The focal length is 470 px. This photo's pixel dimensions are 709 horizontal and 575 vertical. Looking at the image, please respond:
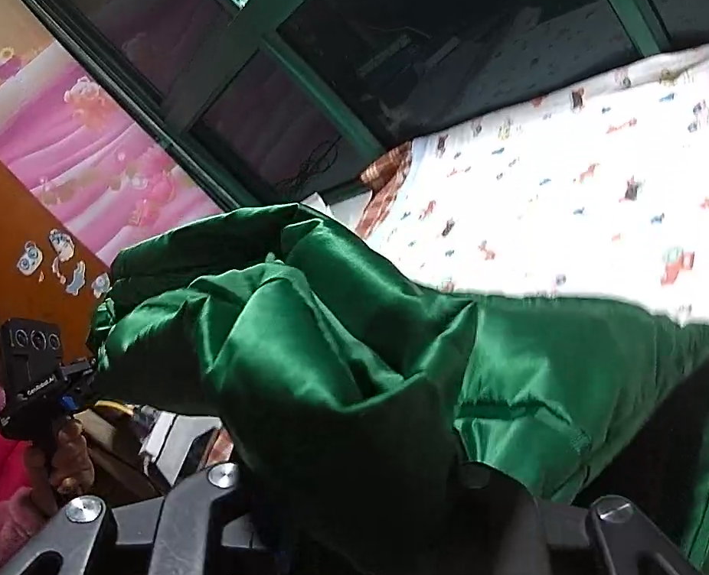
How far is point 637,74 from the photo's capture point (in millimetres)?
458

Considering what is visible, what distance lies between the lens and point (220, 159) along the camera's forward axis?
45.31 inches

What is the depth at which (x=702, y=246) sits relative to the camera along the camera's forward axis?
0.28m

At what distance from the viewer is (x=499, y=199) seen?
52.8 cm

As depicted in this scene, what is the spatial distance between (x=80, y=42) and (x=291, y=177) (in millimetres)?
665

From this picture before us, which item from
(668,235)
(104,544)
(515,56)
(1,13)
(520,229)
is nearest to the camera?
(104,544)

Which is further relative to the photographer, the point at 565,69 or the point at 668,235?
the point at 565,69

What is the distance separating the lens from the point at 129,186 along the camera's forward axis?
1.03 meters

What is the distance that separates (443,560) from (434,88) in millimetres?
753

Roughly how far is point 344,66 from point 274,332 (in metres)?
0.79

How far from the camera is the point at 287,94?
87.4 centimetres

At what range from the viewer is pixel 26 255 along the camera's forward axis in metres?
0.82

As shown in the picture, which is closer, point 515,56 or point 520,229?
point 520,229

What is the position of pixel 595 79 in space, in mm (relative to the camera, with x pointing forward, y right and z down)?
(527, 325, -272)

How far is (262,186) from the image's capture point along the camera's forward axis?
1.19 metres

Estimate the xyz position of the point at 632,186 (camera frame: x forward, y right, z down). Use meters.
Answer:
(0.377, 0.259, -0.089)

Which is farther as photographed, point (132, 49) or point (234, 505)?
point (132, 49)

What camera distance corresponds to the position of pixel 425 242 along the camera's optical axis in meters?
0.59

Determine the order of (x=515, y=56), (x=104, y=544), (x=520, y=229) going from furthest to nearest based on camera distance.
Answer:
1. (x=515, y=56)
2. (x=520, y=229)
3. (x=104, y=544)

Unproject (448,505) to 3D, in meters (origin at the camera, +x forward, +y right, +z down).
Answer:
(0.080, 0.017, 0.041)

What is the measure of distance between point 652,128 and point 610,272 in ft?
0.61

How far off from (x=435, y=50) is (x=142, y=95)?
0.76 meters

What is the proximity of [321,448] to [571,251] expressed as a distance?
14.86 inches
